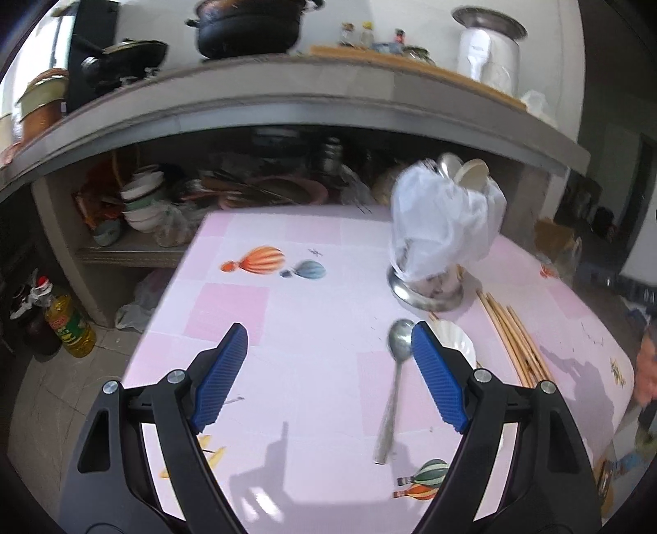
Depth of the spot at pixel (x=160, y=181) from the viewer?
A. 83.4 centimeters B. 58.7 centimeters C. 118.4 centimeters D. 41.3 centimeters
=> B
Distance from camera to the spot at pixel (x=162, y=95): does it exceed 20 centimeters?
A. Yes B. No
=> A
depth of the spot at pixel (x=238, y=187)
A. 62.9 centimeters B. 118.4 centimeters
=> A
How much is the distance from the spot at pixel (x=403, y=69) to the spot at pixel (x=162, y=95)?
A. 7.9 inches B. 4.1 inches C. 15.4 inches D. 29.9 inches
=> C
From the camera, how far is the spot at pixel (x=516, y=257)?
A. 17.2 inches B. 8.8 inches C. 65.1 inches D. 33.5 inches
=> A
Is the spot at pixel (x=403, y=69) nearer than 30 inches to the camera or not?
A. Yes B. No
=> A
